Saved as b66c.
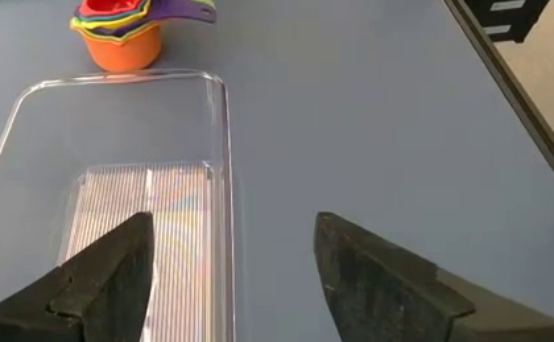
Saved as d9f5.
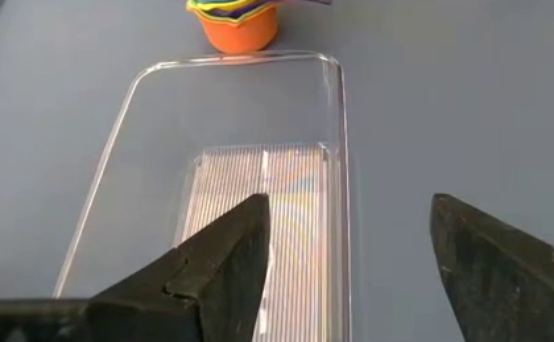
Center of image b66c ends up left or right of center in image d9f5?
right
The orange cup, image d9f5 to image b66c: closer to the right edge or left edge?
left edge
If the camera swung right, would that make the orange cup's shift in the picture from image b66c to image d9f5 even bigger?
no
